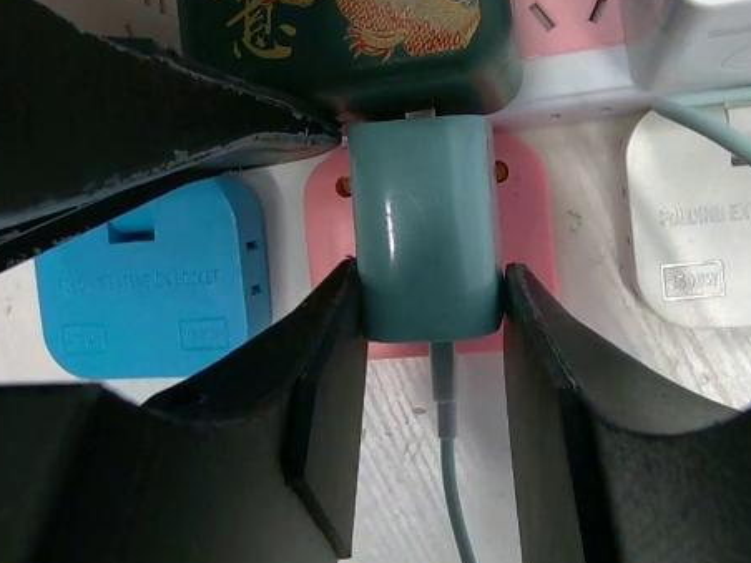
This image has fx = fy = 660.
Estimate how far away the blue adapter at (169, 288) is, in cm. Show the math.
True size: about 6.9 cm
Edges: (47, 346), (265, 243)
Apparent size = sqrt((265 - 47)^2 + (346 - 243)^2) = 241 px
Depth = focal length * true size / apparent size = 660 * 6.9 / 241 = 18.9 cm
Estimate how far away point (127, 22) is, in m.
0.14
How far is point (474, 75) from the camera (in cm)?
10.4
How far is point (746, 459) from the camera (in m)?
0.04
